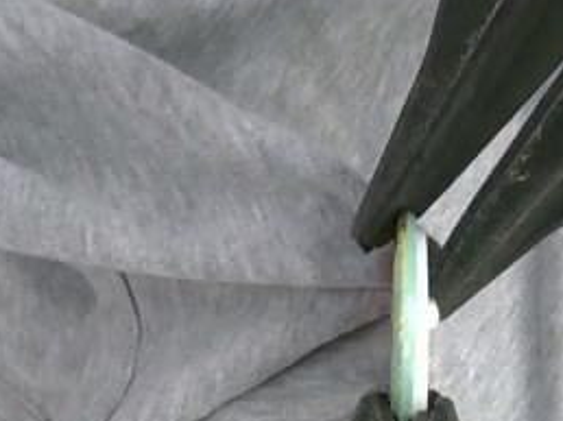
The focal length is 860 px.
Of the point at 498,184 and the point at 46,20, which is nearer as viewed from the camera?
the point at 498,184

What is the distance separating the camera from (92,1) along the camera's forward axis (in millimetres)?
239

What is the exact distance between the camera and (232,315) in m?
0.19

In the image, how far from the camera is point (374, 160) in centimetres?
27.1

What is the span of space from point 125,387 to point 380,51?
13.4cm

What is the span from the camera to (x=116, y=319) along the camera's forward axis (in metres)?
0.21

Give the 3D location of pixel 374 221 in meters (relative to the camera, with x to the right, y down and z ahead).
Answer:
(0.017, 0.002, 0.152)

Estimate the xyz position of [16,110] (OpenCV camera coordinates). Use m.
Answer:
(-0.054, -0.020, 0.195)

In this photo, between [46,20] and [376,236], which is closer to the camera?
[376,236]

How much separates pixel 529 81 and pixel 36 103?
0.10 metres

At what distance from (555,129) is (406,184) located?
0.101 ft

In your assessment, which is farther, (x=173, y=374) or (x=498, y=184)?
(x=173, y=374)

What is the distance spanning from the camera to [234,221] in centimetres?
18.0

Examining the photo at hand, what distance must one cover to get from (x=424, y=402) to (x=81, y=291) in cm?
12.7

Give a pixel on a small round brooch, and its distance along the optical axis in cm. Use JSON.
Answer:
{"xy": [409, 319], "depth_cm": 13.2}

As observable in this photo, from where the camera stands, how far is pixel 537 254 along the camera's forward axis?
11.58 inches

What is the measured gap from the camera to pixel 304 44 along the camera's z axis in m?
0.26

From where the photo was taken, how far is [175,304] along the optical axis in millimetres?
200
